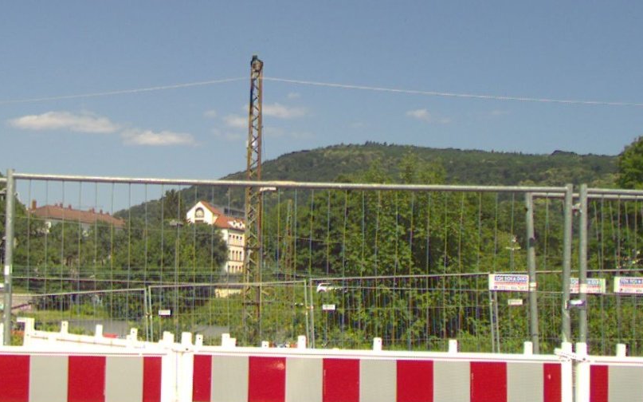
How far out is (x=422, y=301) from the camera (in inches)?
848

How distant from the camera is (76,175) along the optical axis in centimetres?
455

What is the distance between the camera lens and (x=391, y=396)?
14665 millimetres

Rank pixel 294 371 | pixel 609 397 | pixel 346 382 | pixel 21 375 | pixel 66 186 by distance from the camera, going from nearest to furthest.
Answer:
pixel 66 186
pixel 609 397
pixel 346 382
pixel 294 371
pixel 21 375

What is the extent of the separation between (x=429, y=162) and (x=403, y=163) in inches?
43.9

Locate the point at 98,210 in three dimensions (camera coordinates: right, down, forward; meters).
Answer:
(-1.32, 0.05, 4.60)

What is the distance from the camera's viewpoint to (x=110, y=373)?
65.2 feet

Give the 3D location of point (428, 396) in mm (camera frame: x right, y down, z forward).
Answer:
(1845, 3333, 14665)

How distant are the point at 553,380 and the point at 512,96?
17.6 meters

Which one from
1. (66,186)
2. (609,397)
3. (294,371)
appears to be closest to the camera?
(66,186)

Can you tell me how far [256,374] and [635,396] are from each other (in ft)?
24.7

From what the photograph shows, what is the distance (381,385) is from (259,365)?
5.59m

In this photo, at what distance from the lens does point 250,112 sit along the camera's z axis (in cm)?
3194

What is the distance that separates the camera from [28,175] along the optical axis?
450cm

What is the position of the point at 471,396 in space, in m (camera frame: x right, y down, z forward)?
(2.55, 3.31, 14.66)

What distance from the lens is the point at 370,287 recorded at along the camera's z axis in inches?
869

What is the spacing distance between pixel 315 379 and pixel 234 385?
1615mm

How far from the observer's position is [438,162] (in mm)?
23650

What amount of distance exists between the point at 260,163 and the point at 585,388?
62.9 ft

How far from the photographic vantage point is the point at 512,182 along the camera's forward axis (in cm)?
508

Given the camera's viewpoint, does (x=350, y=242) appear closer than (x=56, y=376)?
No

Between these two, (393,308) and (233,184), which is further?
(393,308)

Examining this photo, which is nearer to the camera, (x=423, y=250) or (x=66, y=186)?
(x=66, y=186)
